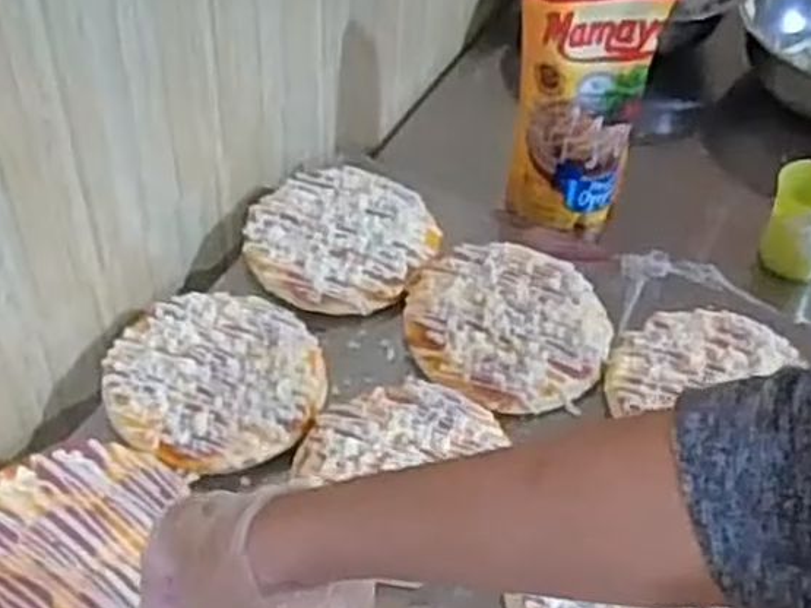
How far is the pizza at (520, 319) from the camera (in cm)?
77.5
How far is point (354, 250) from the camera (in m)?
0.81
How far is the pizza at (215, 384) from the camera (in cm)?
72.2
